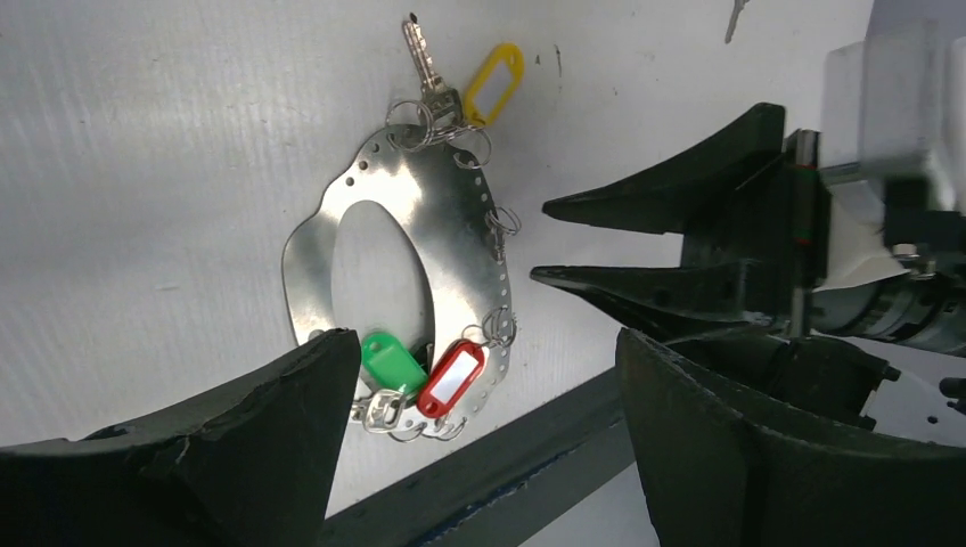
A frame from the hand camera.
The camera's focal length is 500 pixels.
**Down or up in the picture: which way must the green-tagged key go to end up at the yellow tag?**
Up.

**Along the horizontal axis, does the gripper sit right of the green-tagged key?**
Yes.

